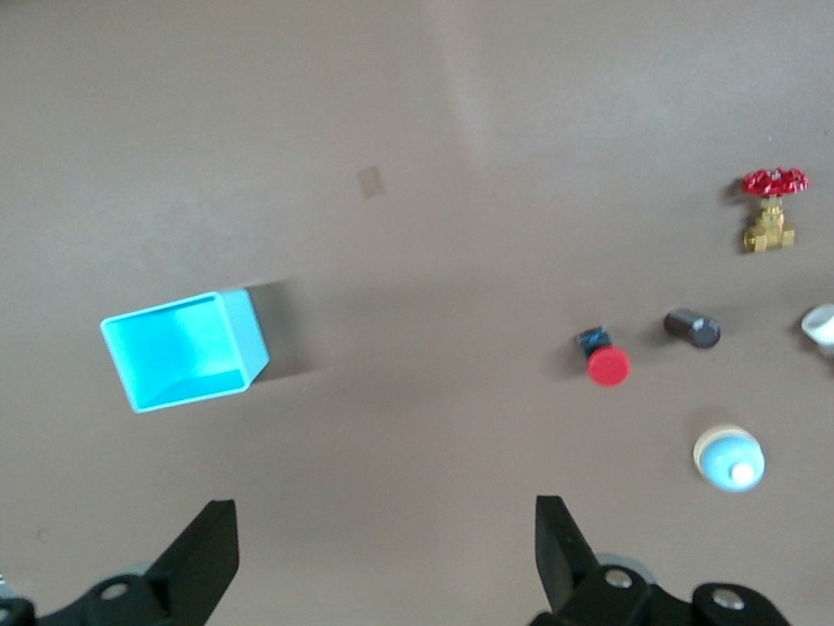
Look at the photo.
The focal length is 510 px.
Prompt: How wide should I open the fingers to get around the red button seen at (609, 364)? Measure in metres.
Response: 0.039 m

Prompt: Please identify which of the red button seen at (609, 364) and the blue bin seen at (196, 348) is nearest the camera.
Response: the red button

